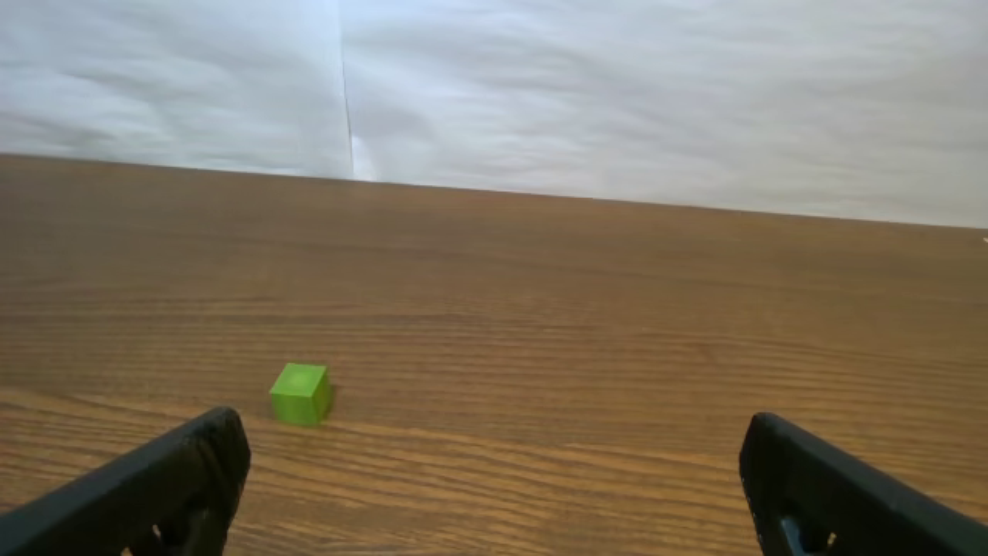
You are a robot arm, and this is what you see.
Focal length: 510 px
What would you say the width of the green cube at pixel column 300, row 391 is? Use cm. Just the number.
3.6
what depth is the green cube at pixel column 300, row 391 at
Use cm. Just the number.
30.2
